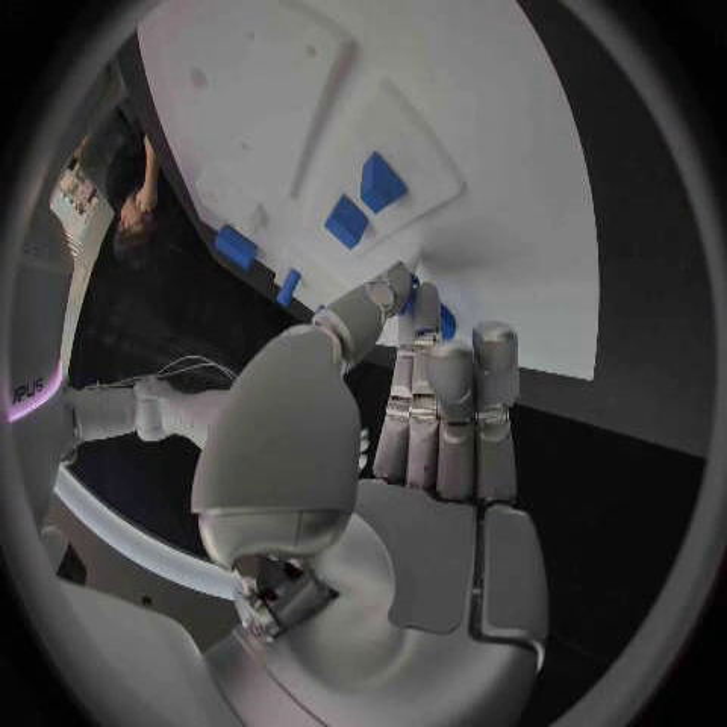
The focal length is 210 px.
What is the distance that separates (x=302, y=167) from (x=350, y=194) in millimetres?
35

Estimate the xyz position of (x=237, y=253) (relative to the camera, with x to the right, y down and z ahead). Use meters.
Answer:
(-0.178, -0.121, 0.235)

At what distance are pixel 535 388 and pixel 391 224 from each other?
226 mm

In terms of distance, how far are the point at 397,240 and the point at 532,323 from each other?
10.7 cm

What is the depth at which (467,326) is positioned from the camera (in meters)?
0.172

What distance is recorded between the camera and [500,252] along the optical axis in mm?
92

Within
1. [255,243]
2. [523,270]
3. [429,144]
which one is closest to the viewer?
[429,144]

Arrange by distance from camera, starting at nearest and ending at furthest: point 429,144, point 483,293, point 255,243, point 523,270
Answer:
point 429,144
point 523,270
point 483,293
point 255,243

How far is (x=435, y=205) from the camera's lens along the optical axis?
0.084m

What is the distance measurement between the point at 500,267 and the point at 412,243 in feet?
0.184

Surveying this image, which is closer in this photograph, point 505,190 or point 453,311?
point 505,190

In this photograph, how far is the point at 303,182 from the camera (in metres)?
0.116

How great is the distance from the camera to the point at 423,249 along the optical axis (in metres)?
0.123

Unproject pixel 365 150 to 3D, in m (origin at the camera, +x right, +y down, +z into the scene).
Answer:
(0.000, -0.077, 0.075)

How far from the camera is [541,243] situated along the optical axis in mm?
71

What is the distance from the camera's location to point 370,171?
0.074 m

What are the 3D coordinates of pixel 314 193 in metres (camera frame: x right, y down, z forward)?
(-0.035, -0.091, 0.117)

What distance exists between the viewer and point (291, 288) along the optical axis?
0.228 metres

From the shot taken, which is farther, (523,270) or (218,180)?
(218,180)

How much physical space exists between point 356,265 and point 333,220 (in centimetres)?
7.7

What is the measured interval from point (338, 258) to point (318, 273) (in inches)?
2.28

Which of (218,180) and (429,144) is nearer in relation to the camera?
(429,144)

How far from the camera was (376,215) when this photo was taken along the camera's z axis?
0.109 m
